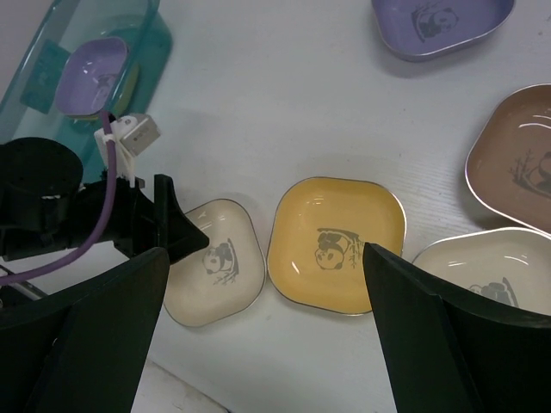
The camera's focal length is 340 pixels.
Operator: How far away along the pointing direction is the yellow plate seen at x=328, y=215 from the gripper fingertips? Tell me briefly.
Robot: 17.3 centimeters more.
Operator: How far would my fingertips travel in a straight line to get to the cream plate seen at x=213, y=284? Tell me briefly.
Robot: About 31.1 centimeters from the cream plate seen at x=213, y=284.
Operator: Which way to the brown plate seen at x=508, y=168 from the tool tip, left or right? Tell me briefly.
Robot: Right.
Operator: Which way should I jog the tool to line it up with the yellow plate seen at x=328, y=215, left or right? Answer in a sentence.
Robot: That's right.
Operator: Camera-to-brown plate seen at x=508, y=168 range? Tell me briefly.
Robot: Looks like 35.1 centimeters.
